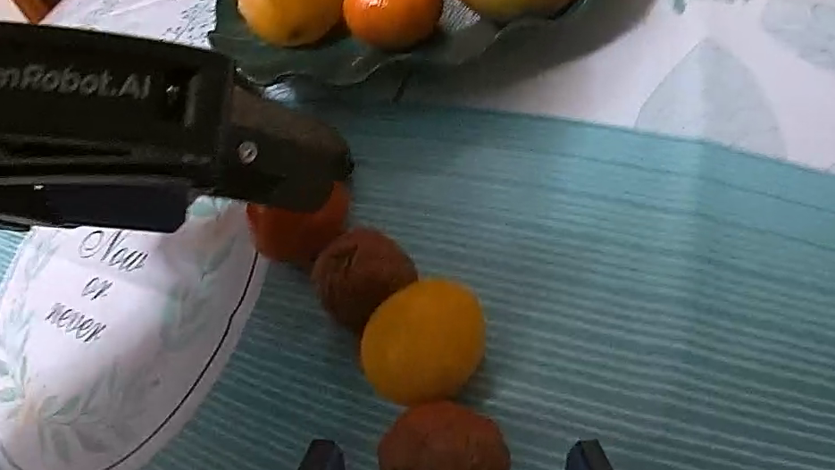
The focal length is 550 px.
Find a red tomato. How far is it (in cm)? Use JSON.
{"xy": [296, 228], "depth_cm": 17.4}
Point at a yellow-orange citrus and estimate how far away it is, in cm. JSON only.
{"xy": [423, 341], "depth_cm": 13.8}
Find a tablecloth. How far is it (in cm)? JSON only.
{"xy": [809, 304], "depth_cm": 14.4}
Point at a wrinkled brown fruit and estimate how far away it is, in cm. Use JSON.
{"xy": [443, 460], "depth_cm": 12.3}
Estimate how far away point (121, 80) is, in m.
0.075
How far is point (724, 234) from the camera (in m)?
0.161
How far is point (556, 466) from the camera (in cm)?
14.2
